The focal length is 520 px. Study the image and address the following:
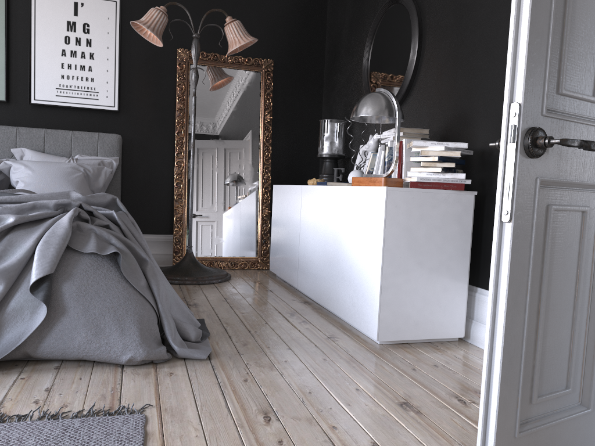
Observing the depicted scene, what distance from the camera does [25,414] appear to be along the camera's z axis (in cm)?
182

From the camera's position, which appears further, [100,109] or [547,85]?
[100,109]

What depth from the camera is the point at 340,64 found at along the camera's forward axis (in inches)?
204

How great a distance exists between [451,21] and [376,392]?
2.43 metres

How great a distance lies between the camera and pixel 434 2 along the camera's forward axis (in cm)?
353

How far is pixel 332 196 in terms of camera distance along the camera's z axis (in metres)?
3.48

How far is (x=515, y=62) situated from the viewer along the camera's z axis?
4.21 ft

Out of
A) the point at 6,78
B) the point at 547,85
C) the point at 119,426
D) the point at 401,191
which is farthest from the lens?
the point at 6,78

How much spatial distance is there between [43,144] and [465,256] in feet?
12.6

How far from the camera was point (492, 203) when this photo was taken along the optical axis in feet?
9.55

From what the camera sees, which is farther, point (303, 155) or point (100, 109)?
point (303, 155)

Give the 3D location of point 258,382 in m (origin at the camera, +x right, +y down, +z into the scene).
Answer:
(-0.17, 0.65, 2.24)

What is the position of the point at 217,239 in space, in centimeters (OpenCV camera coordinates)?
(-82, 6, 525)

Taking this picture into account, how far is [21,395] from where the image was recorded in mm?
1992

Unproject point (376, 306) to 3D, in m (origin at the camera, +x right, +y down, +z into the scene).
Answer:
(0.43, 0.40, 2.82)

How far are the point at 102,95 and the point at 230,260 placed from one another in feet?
6.61

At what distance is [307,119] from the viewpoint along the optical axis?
5605 mm

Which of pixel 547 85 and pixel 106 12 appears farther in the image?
pixel 106 12

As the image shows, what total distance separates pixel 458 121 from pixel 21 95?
3.93 metres

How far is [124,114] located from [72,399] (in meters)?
3.66

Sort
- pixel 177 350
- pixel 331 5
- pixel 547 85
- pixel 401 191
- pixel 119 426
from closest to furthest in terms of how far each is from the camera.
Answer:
pixel 547 85, pixel 119 426, pixel 177 350, pixel 401 191, pixel 331 5

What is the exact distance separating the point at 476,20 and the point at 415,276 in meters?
1.59

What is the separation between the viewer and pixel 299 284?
4143 millimetres
